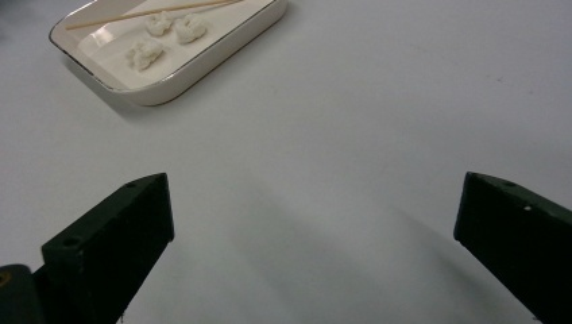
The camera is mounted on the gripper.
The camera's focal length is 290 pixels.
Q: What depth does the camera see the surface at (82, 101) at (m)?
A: Estimated at 0.195 metres.
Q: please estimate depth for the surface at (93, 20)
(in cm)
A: 24.5 centimetres or so.
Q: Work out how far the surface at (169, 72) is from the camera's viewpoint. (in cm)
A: Close to 19.5 centimetres.
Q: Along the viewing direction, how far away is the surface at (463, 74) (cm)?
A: I'd say 15.5 centimetres.
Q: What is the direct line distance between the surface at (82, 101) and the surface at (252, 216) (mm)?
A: It's about 154 millimetres.
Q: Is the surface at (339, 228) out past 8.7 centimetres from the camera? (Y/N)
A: Y.
